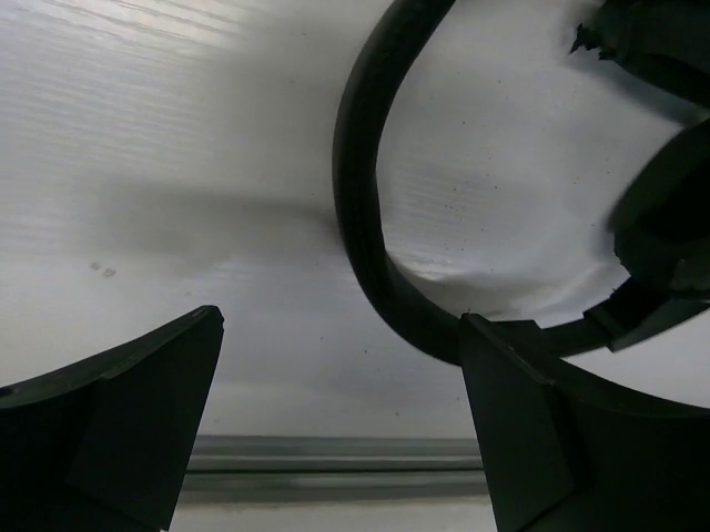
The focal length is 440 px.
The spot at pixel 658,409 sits 6.2 centimeters from the camera.
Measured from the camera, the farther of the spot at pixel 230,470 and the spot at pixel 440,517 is the spot at pixel 440,517.
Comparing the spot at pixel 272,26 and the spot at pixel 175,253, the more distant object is the spot at pixel 175,253.
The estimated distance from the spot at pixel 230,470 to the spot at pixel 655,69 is 25.8 centimeters.
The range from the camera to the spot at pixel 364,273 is 16.5 centimeters.
